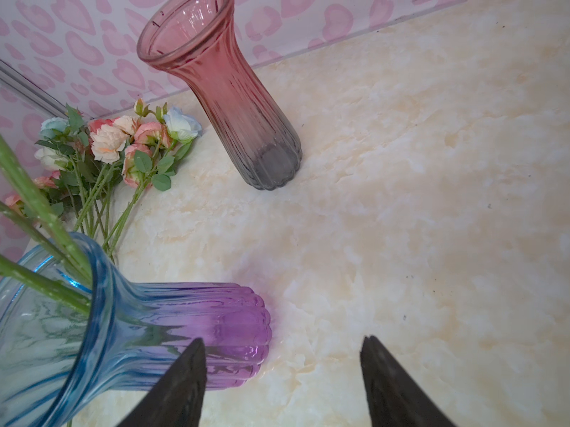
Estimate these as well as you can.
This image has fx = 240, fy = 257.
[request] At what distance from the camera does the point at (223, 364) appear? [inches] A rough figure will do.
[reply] 9 in.
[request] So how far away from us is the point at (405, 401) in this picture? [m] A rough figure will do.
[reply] 0.06 m.
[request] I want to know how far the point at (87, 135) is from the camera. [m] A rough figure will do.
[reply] 0.55 m.
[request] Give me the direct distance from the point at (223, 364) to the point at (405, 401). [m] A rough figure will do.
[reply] 0.20 m.
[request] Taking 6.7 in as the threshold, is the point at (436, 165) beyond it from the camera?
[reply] Yes.
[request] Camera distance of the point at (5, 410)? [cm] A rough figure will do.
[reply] 12 cm.
